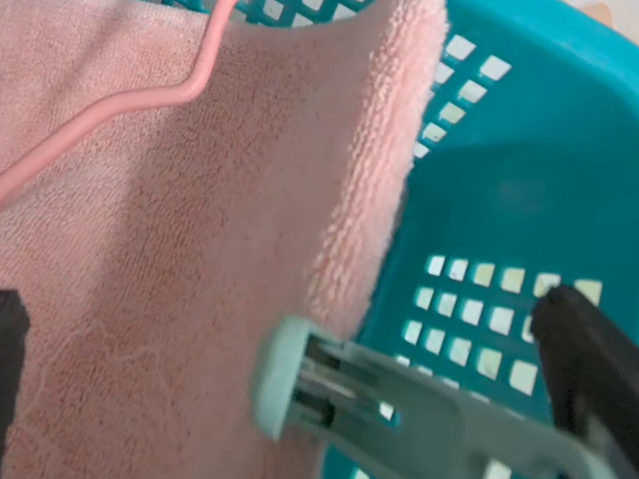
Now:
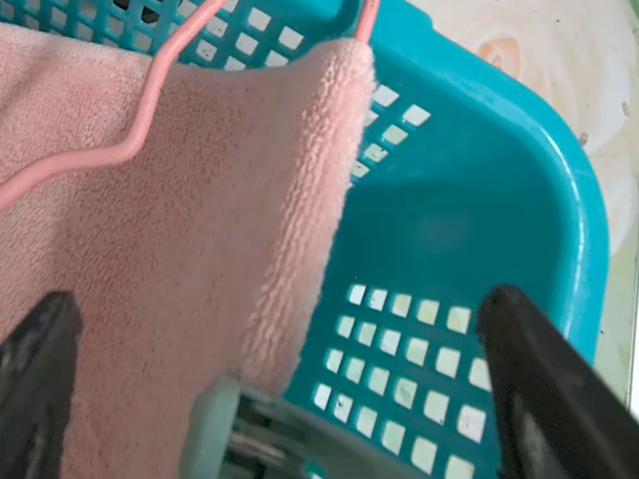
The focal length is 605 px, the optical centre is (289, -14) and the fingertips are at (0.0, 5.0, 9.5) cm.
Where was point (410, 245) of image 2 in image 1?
[493, 210]
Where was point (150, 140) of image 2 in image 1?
[215, 88]
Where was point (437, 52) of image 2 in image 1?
out of view
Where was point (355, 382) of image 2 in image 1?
[435, 353]
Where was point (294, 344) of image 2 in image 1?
[364, 288]
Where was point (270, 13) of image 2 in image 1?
out of view
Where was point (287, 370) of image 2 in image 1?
[357, 313]
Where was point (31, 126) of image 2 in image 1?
[104, 85]
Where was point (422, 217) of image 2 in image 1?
[505, 179]
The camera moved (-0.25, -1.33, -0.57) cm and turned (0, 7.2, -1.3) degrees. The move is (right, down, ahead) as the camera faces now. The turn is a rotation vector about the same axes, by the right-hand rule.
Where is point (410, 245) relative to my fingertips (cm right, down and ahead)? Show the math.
In image 1: (493, 210)
Lens distortion: small, but non-square pixels can throw off triangulation
Depth ≈ 20.2 cm
Right of the camera ≈ 4.0 cm
Down from the camera ≈ 8.1 cm
Offset = (right, down, depth) - fingertips = (4.0, 8.1, 20.2) - (0.0, 5.0, 9.5) = (4.0, 3.1, 10.7) cm
Is that point where the fingertips would close? no
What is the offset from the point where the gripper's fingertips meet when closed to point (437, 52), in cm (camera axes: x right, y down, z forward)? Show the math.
In image 1: out of view, so can't triangulate
Depth ≈ 16.6 cm
Right of the camera = (x - centre x) × depth / focal length = (437 - 289) × 16.6 / 605 = 4.1 cm
Down from the camera = (y - centre y) × depth / focal length = (52 - (-14)) × 16.6 / 605 = 1.8 cm
Offset = (right, down, depth) - fingertips = (4.1, 1.8, 16.6) - (0.0, 5.0, 9.5) = (4.1, -3.2, 7.1) cm
Is that point where the fingertips would close? no
